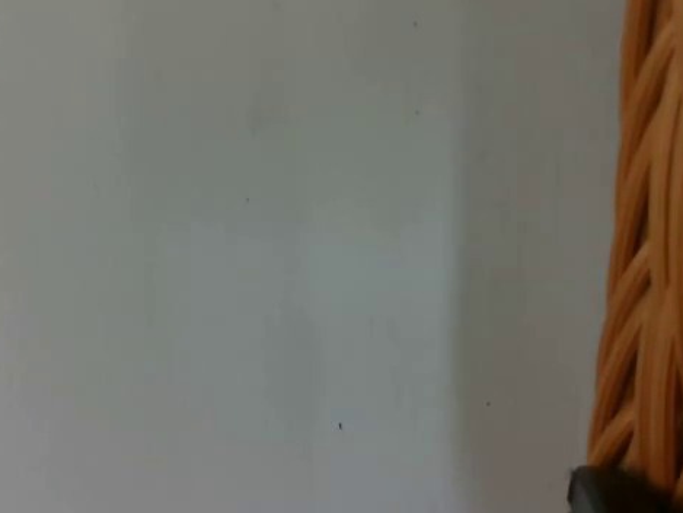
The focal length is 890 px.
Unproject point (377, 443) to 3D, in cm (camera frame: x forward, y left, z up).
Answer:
(25.7, -1.1, -5.4)

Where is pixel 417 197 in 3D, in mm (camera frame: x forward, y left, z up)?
(242, -20, 16)

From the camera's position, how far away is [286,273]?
0.231 m

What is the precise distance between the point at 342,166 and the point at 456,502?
114mm

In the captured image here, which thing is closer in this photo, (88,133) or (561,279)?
(88,133)

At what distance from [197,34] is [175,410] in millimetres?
93

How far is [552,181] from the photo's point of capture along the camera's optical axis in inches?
10.26

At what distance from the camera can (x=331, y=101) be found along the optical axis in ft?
0.738

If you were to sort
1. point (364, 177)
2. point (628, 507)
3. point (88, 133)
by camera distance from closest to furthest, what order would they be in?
1. point (628, 507)
2. point (88, 133)
3. point (364, 177)

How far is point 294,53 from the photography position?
21.8cm

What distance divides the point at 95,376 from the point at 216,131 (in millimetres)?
66

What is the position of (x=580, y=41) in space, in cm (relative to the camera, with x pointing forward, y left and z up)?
(25.2, -6.6, 5.9)

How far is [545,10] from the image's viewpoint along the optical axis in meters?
0.245

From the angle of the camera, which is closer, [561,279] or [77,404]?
[77,404]

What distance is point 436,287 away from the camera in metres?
0.253

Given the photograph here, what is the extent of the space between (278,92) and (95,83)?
4.4 centimetres

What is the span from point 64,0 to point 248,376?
10.2 centimetres

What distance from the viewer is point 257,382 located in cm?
23.5

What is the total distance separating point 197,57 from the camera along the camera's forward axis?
0.208 meters

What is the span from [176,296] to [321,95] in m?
0.061

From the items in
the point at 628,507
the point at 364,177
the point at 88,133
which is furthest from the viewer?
the point at 364,177

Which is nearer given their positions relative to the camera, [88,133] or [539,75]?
[88,133]

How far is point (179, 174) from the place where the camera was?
8.38 inches
